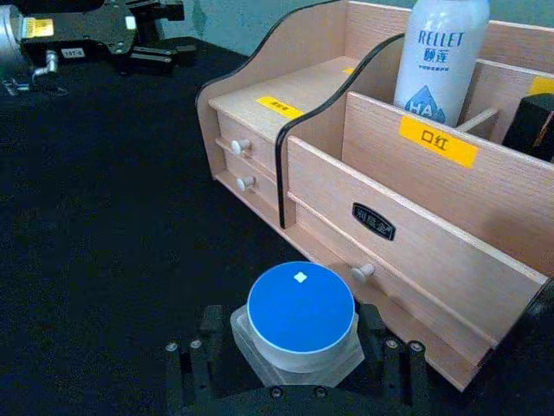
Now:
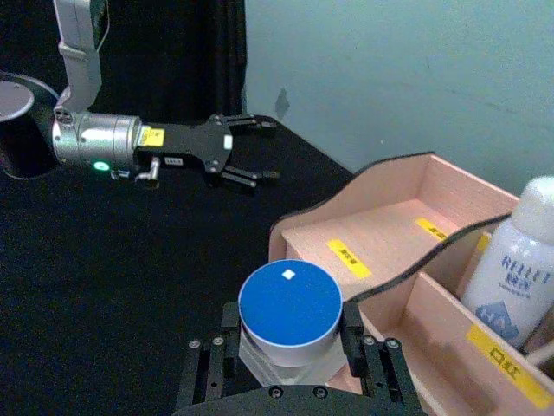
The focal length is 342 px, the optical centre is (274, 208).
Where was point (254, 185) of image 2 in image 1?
[169, 60]
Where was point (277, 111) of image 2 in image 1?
[196, 28]
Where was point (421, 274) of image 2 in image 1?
[350, 93]
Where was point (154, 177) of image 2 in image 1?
[52, 70]
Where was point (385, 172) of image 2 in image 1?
[304, 24]
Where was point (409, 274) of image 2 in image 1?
[339, 95]
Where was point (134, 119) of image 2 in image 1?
[7, 8]
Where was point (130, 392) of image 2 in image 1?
[84, 286]
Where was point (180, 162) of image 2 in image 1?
[81, 53]
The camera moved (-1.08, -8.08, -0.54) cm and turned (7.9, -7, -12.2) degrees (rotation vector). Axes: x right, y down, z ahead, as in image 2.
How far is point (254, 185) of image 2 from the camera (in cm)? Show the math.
Same point in image 1: (169, 60)
Lens distortion: small
Without the rotation = (169, 60) rotated by (-7.9, 7, 12.2) degrees = (243, 103)
Disparity in y = 103 - 185 = -82 px
Pixels from centre = 103 - 208 = -105 px
Depth = (focal length · move down - pixels from centre · move ahead) / disparity = (342 · (-8.08) - (-105) · (-0.54)) / (-82) = (-2763.36 - 56.7) / (-82) = -2820.06 / (-82) = 34.4 cm
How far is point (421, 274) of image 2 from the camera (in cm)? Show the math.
Same point in image 1: (350, 93)
Lens distortion: small
Without the rotation = (350, 93) rotated by (-7.9, 7, 12.2) degrees = (410, 163)
Disparity in y = 163 - 274 = -111 px
Pixels from centre = 163 - 208 = -45 px
Depth = (focal length · move down - pixels from centre · move ahead) / disparity = (342 · (-8.08) - (-45) · (-0.54)) / (-111) = (-2763.36 - 24.3) / (-111) = -2787.66 / (-111) = 25.1 cm
